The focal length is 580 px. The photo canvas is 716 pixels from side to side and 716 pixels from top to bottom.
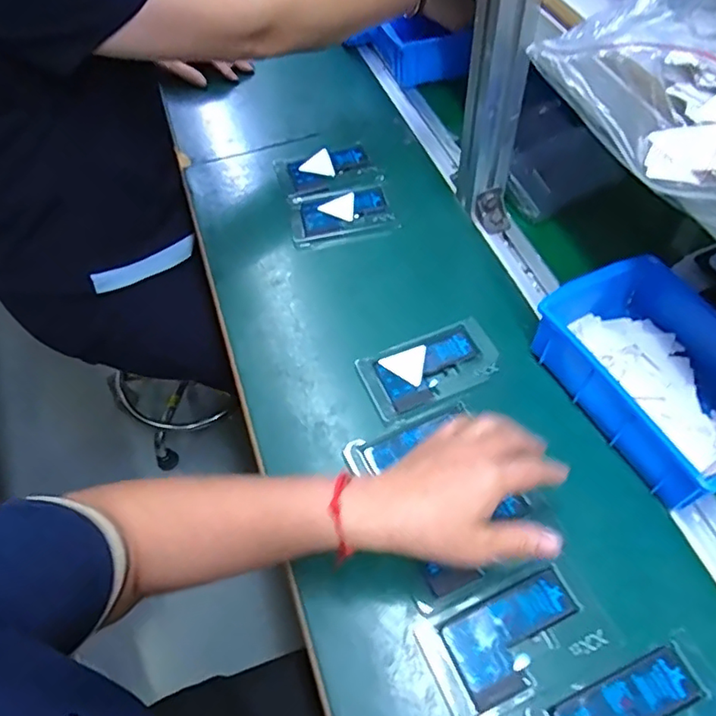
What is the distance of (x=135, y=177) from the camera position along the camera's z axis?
0.76 meters

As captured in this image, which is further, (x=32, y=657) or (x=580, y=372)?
(x=580, y=372)

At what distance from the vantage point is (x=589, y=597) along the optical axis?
1.383 ft

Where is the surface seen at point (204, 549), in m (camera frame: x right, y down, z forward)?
(-0.103, 0.128, 0.387)

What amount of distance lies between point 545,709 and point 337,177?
1.867 feet

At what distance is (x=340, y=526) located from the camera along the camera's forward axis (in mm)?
372

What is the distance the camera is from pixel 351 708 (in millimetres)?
397

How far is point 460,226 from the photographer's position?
66.3 centimetres

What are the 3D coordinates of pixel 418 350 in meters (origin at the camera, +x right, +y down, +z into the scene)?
(0.058, -0.007, 0.554)

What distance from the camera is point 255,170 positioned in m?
0.74

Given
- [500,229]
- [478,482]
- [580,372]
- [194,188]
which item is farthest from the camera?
[194,188]

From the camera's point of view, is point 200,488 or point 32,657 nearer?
point 32,657

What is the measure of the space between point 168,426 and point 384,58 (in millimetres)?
861

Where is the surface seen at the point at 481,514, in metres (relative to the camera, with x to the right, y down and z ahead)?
(0.080, 0.101, 0.372)

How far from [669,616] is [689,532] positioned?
0.08m

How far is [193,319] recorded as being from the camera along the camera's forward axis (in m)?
0.88

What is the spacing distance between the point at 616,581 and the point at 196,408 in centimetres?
110.2

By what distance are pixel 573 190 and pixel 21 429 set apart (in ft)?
3.95

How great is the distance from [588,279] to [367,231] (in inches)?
9.55

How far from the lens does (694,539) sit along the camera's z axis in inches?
17.95

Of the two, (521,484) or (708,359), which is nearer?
(521,484)

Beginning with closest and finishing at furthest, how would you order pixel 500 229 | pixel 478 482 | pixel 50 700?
1. pixel 50 700
2. pixel 478 482
3. pixel 500 229

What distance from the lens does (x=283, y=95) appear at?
85.2cm
